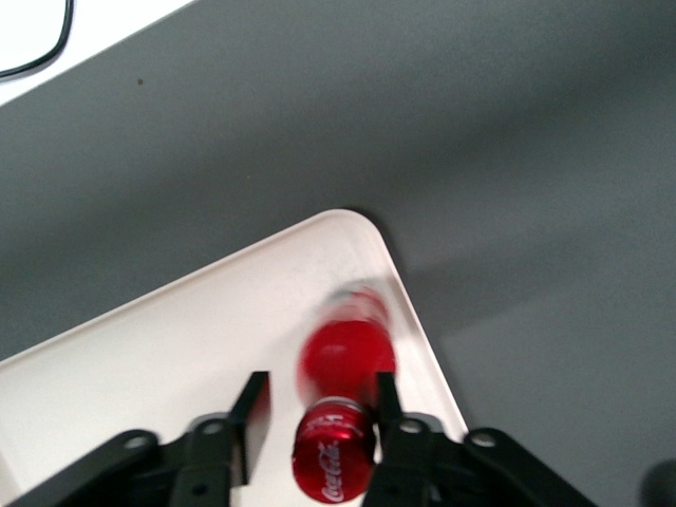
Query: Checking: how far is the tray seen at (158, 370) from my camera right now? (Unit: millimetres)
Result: 324 millimetres
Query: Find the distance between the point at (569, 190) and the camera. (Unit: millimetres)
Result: 301 millimetres
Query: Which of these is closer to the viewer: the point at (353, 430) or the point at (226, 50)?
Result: The point at (353, 430)
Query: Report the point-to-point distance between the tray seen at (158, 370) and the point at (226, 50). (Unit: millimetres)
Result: 254 millimetres
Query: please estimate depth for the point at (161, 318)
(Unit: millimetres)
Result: 321 millimetres
